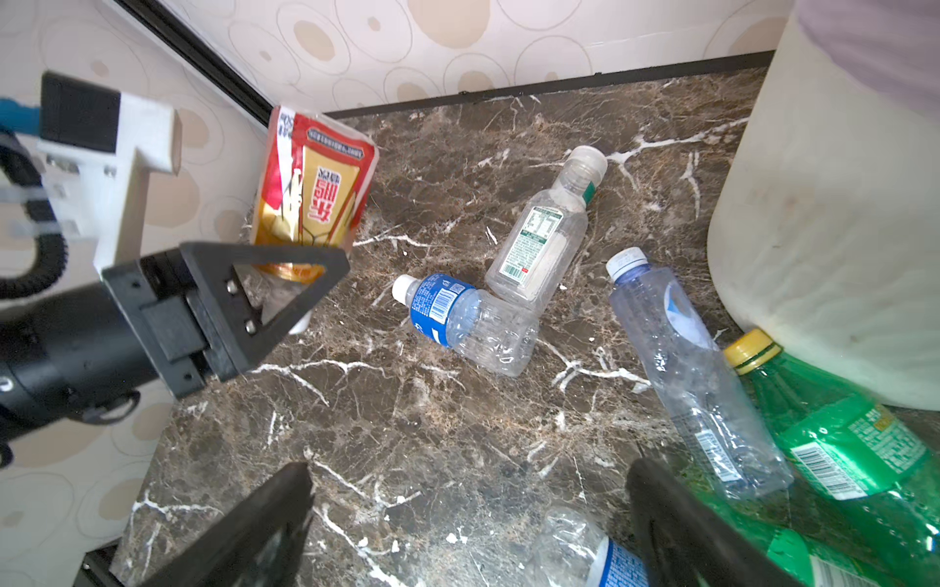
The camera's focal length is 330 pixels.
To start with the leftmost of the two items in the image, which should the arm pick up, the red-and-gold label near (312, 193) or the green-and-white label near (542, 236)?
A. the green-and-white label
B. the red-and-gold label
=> B. the red-and-gold label
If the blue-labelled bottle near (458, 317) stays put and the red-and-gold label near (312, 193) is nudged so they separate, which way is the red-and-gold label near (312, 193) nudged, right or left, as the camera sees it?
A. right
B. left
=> B. left
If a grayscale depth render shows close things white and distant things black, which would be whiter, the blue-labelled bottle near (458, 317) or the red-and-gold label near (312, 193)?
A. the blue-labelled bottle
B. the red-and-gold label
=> B. the red-and-gold label
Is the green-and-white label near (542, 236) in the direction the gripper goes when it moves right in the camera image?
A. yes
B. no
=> A. yes
